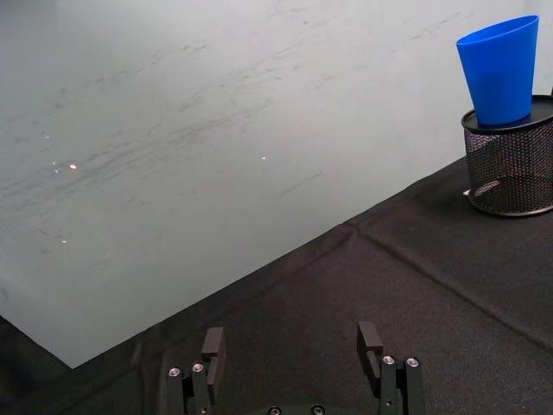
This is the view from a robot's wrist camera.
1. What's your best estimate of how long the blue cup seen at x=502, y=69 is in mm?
96 millimetres
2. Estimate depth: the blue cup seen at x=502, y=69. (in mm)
294 millimetres
